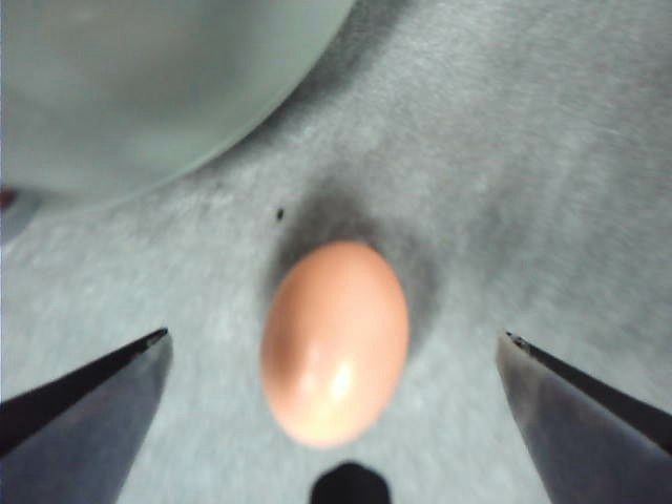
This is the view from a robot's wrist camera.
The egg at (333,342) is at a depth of 12.8 centimetres.
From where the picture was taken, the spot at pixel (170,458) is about 17.1 centimetres away.
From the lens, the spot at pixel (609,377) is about 15.3 centimetres away.
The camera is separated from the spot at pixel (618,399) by 9.6 centimetres.
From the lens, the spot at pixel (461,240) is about 15.7 centimetres away.
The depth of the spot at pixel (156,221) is 17.0 centimetres.
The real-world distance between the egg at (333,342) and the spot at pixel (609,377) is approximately 9.3 centimetres.
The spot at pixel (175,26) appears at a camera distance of 9.3 centimetres.
